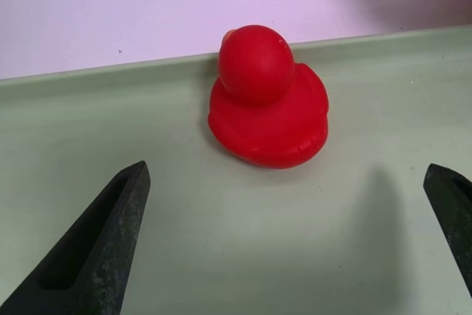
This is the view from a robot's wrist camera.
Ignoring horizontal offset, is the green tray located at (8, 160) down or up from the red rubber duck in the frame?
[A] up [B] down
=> [B] down
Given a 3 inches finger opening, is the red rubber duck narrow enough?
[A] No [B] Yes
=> [B] Yes
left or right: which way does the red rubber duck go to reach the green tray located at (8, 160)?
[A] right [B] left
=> [B] left
